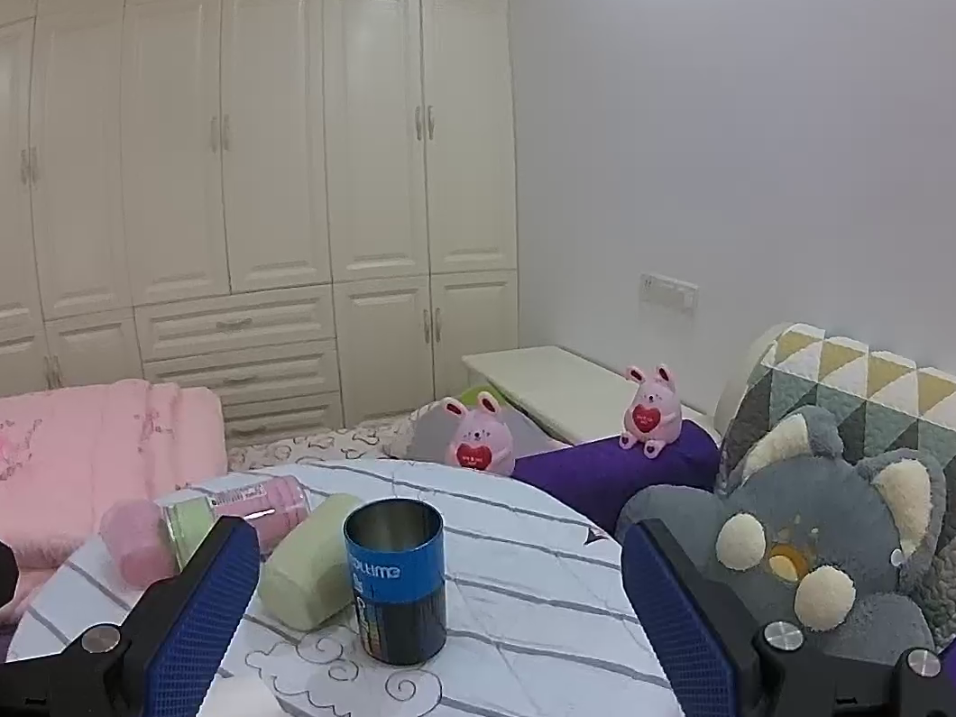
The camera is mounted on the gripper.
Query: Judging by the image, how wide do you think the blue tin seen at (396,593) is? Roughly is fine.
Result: approximately 6 cm
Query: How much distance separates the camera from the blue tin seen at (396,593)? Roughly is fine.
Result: approximately 33 cm
